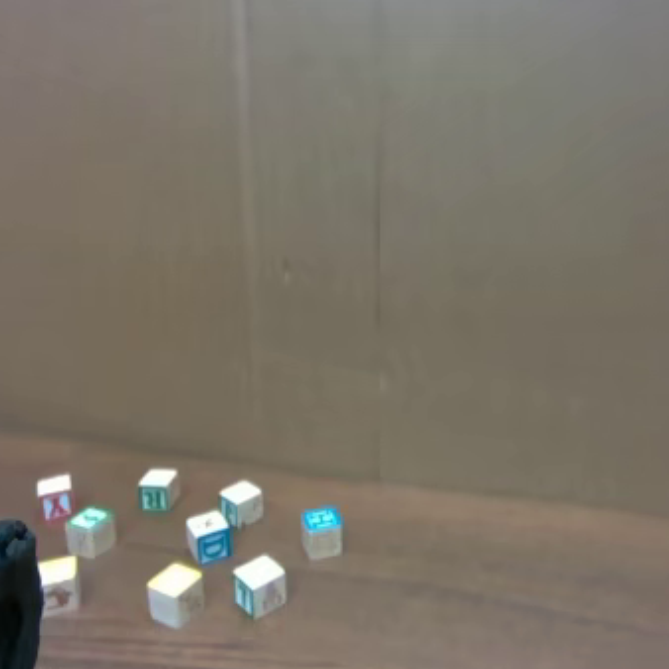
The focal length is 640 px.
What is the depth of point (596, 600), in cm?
50.5
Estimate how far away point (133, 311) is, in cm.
74.4
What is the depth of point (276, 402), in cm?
71.7
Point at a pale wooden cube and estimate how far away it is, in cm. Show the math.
Location: (175, 586)
Edge pixels: (176, 563), (176, 628)
Size in the image = 628 − 563 = 65 px
True size ≈ 4.7 cm
Distance = focal length × true size / size in the image = 640 × 4.7 / 65 = 46.3 cm
